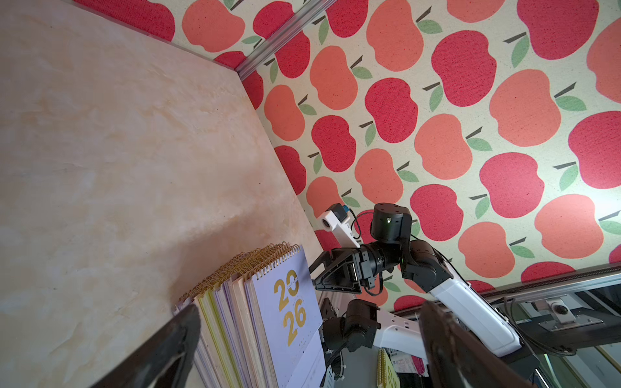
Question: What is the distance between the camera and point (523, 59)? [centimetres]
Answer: 55.5 centimetres

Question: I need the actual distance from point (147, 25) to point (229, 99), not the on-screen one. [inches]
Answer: 8.5 inches

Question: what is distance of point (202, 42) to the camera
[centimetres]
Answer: 59.0 centimetres

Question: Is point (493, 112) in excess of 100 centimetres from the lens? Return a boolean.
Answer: false

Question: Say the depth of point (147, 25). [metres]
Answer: 0.463 metres

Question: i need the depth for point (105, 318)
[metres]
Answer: 0.231 metres

